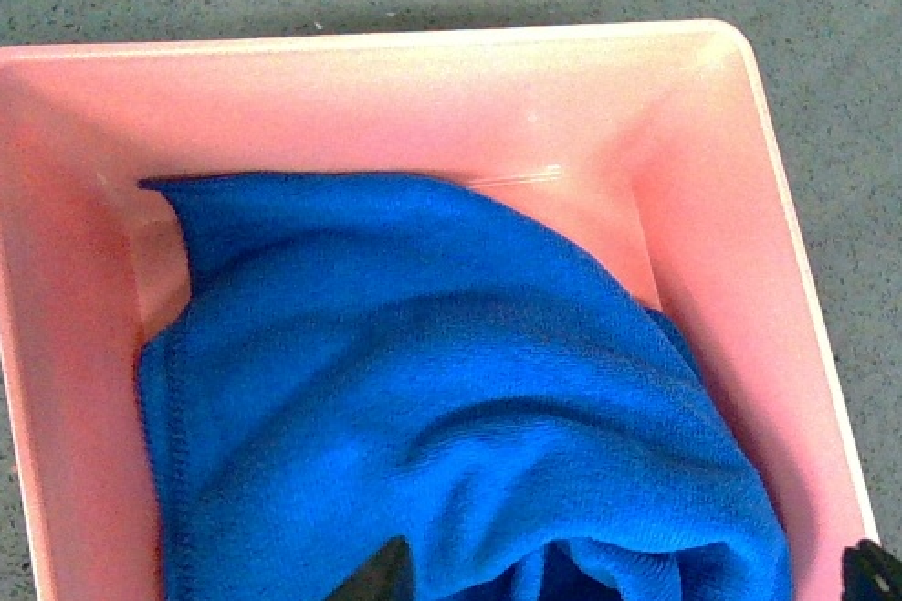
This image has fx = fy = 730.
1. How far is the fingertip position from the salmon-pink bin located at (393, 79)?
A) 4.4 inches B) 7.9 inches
B
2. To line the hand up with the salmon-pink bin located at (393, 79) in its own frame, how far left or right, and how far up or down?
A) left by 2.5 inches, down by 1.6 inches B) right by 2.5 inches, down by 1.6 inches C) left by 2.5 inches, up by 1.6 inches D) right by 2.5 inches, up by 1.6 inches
C
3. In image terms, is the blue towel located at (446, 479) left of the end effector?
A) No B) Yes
B
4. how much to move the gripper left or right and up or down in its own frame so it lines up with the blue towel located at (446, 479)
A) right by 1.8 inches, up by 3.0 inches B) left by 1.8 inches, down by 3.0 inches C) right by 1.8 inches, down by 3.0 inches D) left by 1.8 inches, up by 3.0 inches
B
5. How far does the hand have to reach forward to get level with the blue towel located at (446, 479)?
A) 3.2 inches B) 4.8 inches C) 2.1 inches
B
